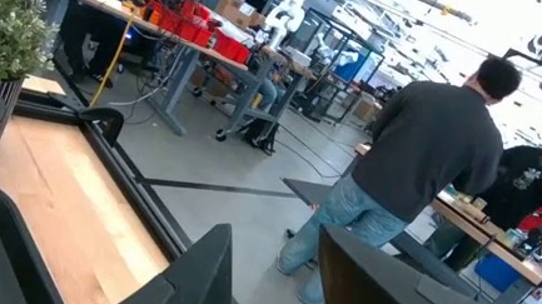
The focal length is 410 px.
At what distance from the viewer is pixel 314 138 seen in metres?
4.884

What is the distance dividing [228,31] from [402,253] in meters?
1.970

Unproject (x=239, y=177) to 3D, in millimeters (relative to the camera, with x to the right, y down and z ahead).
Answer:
(-253, 198, 3158)

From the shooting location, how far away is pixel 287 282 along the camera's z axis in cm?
226.4

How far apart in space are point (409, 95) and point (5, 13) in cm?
169.1

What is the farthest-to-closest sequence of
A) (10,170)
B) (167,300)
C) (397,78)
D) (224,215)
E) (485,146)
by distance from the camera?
(397,78), (224,215), (485,146), (10,170), (167,300)

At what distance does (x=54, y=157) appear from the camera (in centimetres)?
56.9

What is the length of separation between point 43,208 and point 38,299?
0.149 m

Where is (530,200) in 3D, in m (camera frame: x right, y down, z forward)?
(1.474, 0.283, 2.421)

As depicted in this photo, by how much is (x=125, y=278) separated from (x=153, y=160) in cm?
223.6

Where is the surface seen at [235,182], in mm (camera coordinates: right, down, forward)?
(-273, 230, 3056)

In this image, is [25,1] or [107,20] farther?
[107,20]

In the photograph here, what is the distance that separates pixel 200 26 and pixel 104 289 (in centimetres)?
262.4

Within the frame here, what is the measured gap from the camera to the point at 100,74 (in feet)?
10.276

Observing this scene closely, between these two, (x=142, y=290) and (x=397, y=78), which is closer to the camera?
(x=142, y=290)

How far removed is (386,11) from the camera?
178.54 inches

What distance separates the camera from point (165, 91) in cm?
351.2

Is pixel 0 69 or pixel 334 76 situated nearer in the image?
pixel 0 69

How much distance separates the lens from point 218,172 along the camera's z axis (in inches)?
119.65

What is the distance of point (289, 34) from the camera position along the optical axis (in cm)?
333.4

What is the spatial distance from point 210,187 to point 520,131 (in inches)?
103.16

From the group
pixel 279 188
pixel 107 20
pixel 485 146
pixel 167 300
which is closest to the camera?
pixel 167 300

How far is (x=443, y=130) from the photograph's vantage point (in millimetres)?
1754
